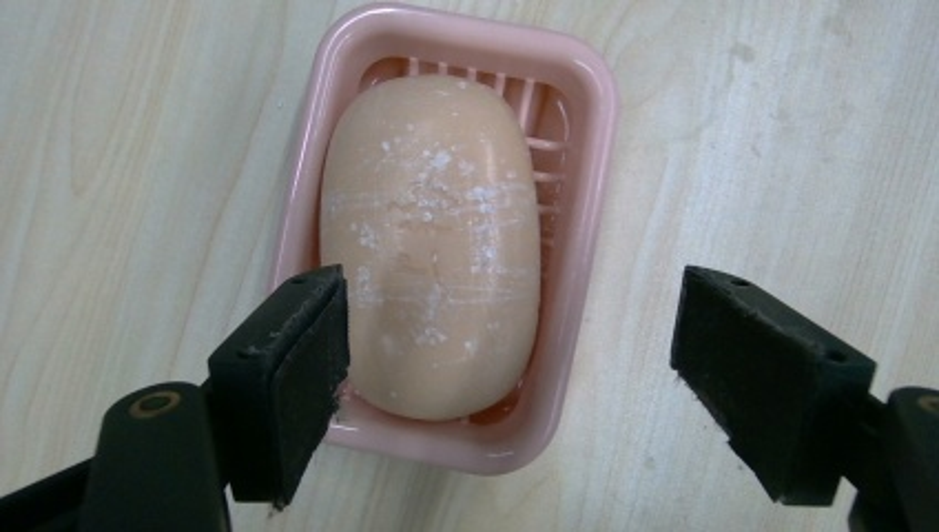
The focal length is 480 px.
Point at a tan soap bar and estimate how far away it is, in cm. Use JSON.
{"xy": [428, 213], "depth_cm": 11.6}
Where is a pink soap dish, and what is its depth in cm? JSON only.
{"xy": [388, 41], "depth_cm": 14.2}
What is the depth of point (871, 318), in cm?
15.8
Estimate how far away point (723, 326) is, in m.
0.085
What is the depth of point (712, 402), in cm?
8.8
